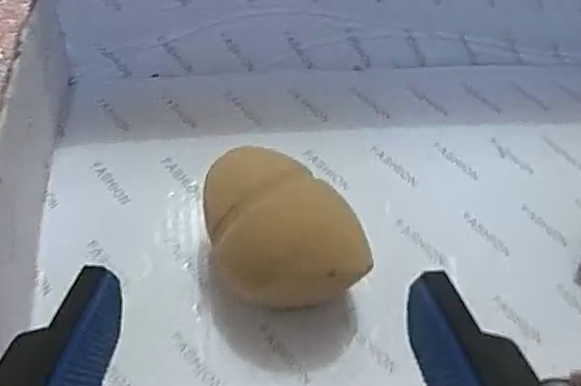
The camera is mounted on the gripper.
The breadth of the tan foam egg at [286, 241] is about 4.1 centimetres.
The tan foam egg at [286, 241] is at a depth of 15.6 centimetres.
